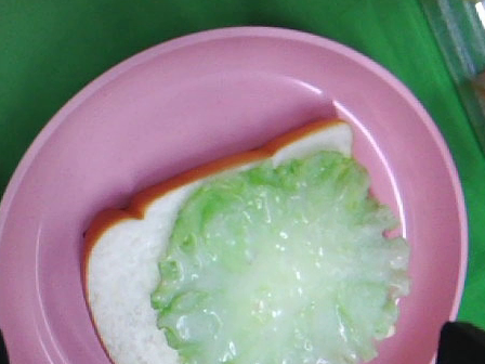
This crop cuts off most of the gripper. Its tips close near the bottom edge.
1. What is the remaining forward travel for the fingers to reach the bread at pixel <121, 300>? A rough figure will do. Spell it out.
Ninety-eight millimetres.
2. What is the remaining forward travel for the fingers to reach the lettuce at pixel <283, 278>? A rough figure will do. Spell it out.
One hundred ten millimetres.
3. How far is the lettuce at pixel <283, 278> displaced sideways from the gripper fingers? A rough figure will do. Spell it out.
Right twenty-nine millimetres.
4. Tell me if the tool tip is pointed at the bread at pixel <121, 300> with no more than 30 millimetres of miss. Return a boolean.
False
